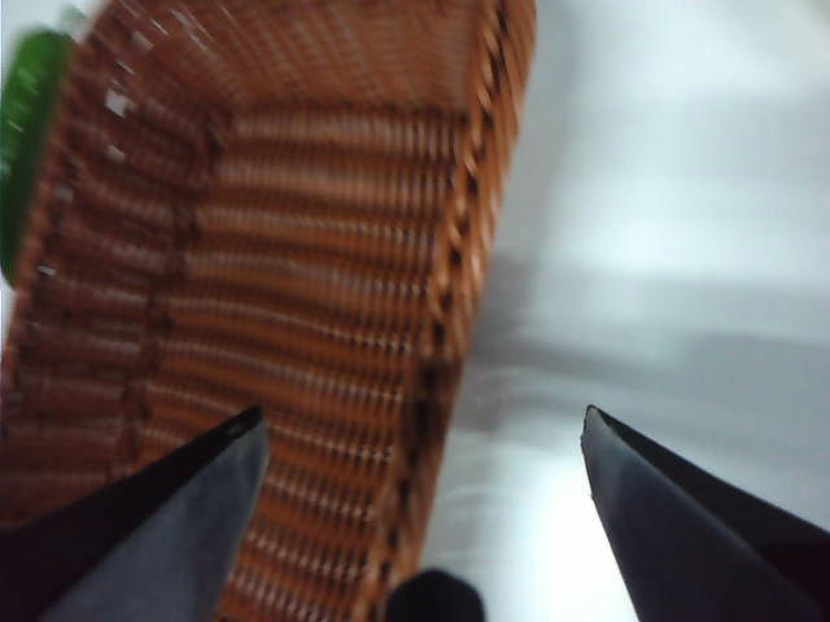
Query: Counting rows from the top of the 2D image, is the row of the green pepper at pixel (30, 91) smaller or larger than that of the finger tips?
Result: The row number is smaller for the green pepper at pixel (30, 91).
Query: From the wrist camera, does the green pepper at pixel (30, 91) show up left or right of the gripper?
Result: Left, I think.
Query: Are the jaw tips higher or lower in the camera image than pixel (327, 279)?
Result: In the camera image, the jaw tips appear lower than pixel (327, 279).
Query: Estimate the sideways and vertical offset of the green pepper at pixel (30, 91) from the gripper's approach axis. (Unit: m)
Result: It's 0.185 m left and 0.069 m up.
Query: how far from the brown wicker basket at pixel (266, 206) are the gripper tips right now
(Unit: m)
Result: It's 0.167 m.
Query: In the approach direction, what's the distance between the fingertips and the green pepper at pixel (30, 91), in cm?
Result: 17.9 cm ahead.
